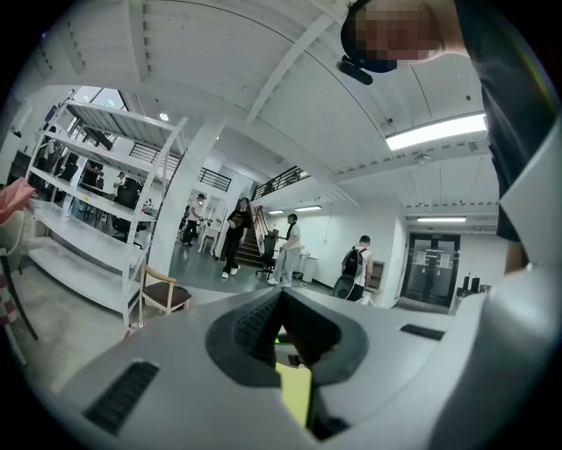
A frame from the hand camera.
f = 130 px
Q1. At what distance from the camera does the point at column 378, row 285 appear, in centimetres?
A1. 213.3 cm

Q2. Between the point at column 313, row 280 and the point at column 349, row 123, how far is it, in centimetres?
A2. 360.1 cm

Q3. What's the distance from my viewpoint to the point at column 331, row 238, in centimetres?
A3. 349.2 cm

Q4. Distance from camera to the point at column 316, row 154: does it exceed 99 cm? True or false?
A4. true

